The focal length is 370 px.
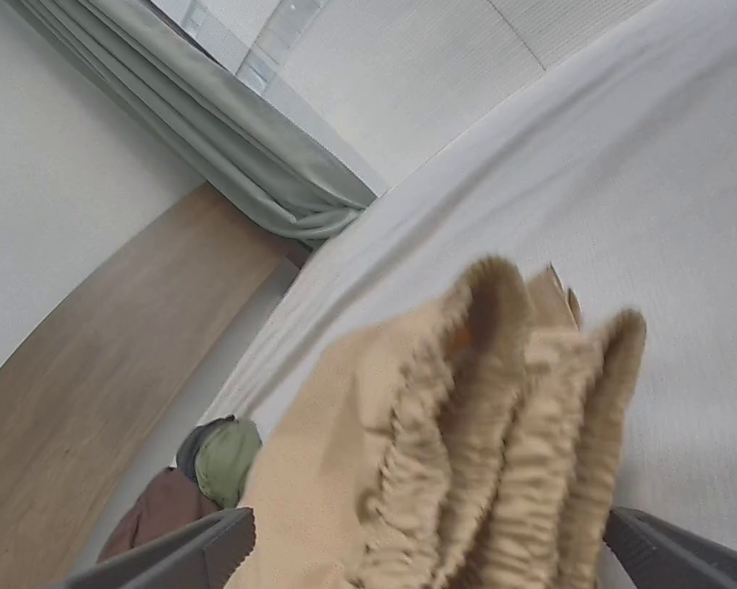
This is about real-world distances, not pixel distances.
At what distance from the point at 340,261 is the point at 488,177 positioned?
465 mm

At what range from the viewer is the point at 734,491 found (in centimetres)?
6.4

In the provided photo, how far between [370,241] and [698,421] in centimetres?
68.9

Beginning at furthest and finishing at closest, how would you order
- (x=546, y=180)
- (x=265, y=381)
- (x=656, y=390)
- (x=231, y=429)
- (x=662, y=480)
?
(x=265, y=381) > (x=231, y=429) > (x=546, y=180) > (x=656, y=390) > (x=662, y=480)

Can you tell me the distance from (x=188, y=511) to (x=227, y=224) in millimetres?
1024

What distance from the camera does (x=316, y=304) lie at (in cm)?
72.6

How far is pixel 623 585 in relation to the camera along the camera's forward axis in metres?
0.073

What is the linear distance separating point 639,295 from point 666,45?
41.0 cm

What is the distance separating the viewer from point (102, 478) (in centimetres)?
71.8

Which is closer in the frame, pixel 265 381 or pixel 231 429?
pixel 231 429

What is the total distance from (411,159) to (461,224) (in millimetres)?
868

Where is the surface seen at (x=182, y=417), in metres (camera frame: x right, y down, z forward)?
(-0.497, 0.312, 0.918)

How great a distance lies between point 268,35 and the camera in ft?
3.562

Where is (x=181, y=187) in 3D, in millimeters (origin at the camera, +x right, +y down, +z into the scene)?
(-655, -375, 1246)

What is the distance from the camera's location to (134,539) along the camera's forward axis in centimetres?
39.0

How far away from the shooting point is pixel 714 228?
0.409 feet

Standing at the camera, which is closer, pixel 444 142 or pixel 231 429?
pixel 231 429

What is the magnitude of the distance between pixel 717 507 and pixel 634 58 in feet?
1.716

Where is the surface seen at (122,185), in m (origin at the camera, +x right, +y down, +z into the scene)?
(-0.812, -0.360, 1.121)

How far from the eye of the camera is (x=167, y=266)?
42.12 inches

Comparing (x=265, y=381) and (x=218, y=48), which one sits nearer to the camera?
(x=265, y=381)

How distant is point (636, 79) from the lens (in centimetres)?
30.7

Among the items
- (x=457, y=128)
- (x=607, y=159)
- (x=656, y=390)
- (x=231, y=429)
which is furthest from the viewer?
(x=457, y=128)
